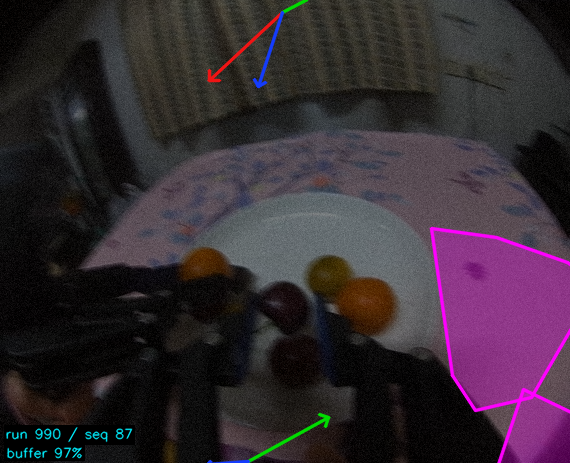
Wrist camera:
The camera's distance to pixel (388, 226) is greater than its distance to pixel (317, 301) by 96 mm.
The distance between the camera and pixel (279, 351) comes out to 127 mm.
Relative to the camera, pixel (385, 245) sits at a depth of 206 mm.
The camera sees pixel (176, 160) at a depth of 1094 mm.
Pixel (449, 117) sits 633 mm from the camera.
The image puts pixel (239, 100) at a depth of 732 mm.
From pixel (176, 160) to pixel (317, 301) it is 1283 mm.
